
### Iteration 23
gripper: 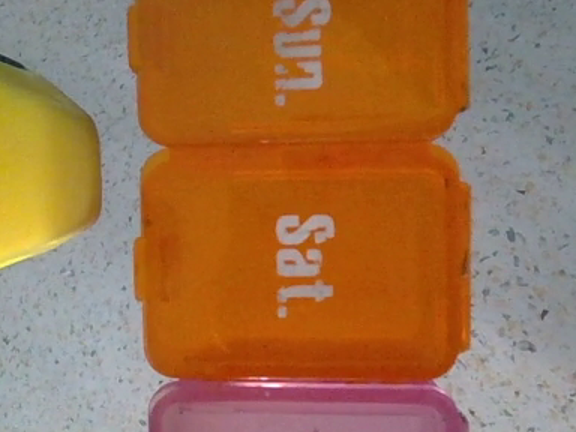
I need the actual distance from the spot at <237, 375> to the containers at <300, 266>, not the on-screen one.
0.6 inches.
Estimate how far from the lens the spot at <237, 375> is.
2.8 inches.
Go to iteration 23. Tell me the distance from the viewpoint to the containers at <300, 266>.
2.7 inches.

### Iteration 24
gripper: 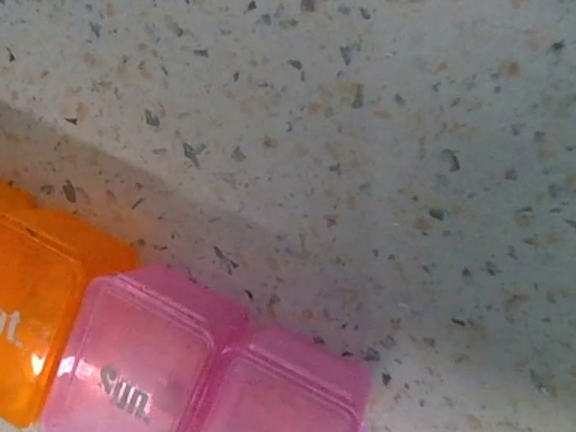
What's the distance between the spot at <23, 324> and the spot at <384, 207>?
2.9 inches.
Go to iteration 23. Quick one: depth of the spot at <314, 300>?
2.7 inches.
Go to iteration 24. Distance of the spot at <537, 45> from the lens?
4.3 inches.

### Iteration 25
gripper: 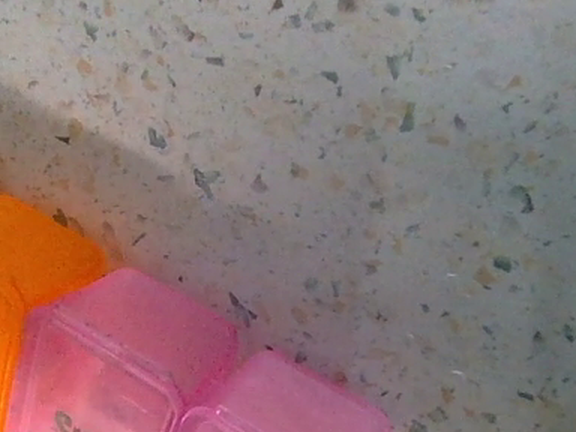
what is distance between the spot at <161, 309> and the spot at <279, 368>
0.9 inches.
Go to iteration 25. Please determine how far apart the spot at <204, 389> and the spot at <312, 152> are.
1.7 inches.
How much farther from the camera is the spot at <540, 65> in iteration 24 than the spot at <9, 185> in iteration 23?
0.9 inches.
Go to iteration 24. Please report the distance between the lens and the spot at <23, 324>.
4.4 inches.
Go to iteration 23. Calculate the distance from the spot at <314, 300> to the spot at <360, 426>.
0.6 inches.
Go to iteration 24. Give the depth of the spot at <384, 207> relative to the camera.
4.6 inches.
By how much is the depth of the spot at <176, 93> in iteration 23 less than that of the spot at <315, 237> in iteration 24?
2.0 inches.
